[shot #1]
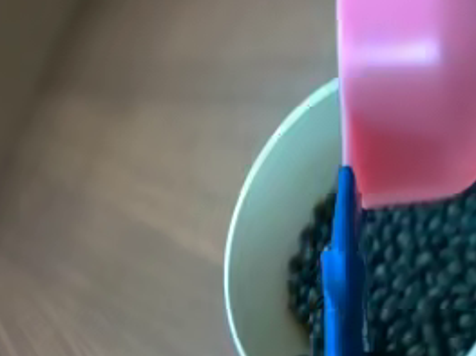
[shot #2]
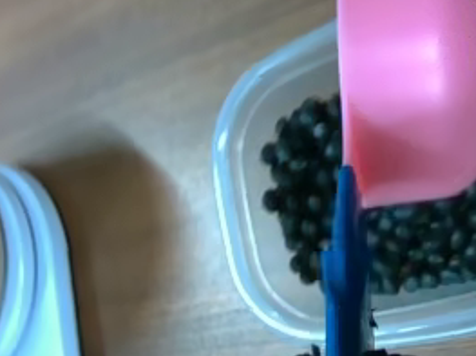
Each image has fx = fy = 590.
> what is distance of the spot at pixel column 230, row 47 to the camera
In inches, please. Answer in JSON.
{"answer_in": 14}
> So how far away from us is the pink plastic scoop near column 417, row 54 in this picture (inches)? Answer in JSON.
{"answer_in": 5}
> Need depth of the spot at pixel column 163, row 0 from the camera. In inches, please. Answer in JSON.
{"answer_in": 15}
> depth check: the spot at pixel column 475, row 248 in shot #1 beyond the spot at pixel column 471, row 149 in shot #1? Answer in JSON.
{"answer": true}
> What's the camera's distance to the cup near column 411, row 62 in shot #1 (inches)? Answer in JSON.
{"answer_in": 5}
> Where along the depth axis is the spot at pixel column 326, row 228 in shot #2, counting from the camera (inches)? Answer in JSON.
{"answer_in": 10}
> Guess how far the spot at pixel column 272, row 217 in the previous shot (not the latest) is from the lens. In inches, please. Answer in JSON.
{"answer_in": 13}
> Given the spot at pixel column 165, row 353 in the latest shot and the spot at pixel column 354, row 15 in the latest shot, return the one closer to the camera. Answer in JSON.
{"answer": "spot at pixel column 354, row 15 in the latest shot"}
